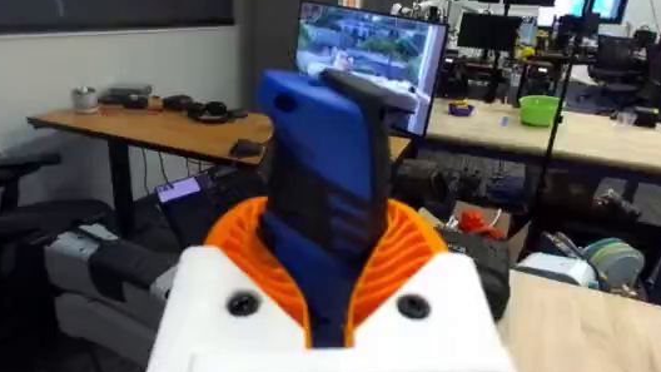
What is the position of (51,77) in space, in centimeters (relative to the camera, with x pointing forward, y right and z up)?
(222.6, -139.3, 54.6)

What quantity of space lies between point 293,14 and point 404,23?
73.59 inches

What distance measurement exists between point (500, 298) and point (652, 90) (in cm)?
556.5

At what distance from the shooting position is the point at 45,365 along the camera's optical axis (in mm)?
1739

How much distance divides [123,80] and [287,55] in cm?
112.9

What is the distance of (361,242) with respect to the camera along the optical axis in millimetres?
158

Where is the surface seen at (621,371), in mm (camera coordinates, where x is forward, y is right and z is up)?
(642, 394, -252)

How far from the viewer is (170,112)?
7.209 feet

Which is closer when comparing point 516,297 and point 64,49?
point 516,297

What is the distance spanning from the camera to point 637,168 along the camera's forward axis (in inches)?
74.01

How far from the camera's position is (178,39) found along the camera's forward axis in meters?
2.941

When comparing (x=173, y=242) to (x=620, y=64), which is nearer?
(x=173, y=242)

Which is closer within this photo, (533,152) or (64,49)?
(533,152)

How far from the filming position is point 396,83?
1.495 m

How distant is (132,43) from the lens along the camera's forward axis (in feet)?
8.601

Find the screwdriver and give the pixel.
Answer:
(321, 194)

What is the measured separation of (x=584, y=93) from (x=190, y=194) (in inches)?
263.97

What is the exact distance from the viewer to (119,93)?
2.300 metres
